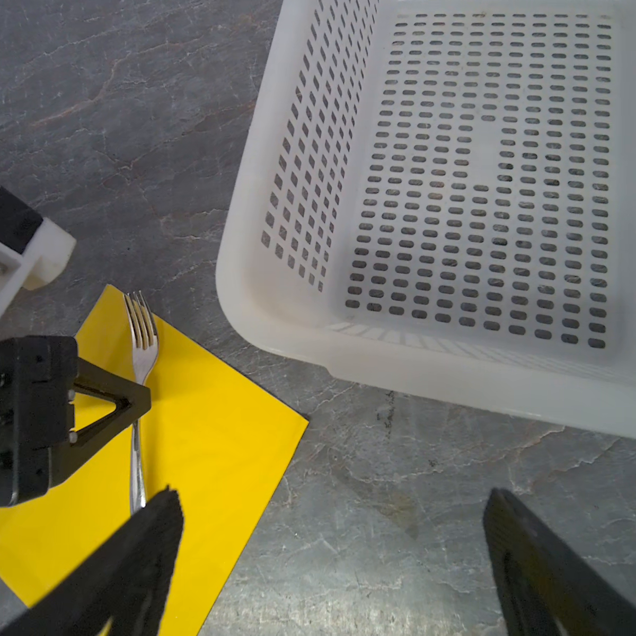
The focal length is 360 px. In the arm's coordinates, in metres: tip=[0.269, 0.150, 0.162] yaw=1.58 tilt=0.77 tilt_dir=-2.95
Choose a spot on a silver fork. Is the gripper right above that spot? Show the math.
Silver fork: pixel (141, 316)
Where the gripper would land: (368, 455)
Gap right in the picture ≈ -0.177 m
Gap up in the picture ≈ 0.097 m
Picture right, in the arm's axes = (cos(yaw), sin(yaw)) = (cos(1.58), sin(1.58)) = (-0.009, 1.000)
Picture up, in the arm's axes = (-sin(yaw), cos(yaw)) = (-1.000, -0.009)
Move = gap right * picture right + gap up * picture up = -0.177 * (-0.009, 1.000) + 0.097 * (-1.000, -0.009) = (-0.095, -0.178) m
New position = tip + move = (0.269, 0.150) + (-0.095, -0.178) = (0.174, -0.028) m
Length of the move = sqrt((-0.095)^2 + (-0.178)^2) = 0.202 m
Lined up (within 0.02 m)? 0.202 >= 0.02, so no
